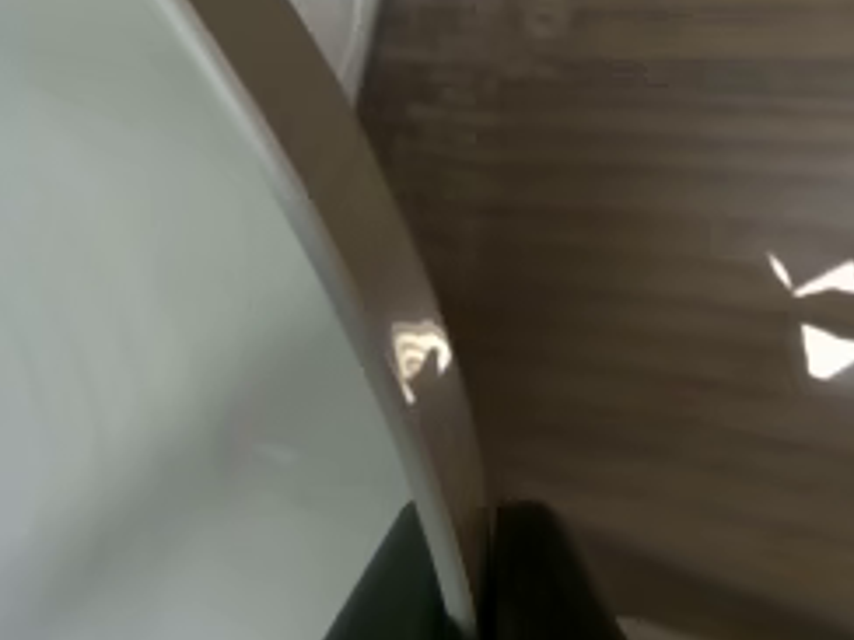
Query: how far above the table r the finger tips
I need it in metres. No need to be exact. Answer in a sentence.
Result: The fingertips are 0.12 meters off the table.
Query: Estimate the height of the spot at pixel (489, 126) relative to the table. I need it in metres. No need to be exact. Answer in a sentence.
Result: Relative to the table, the height of the spot at pixel (489, 126) is 0.00 meters.
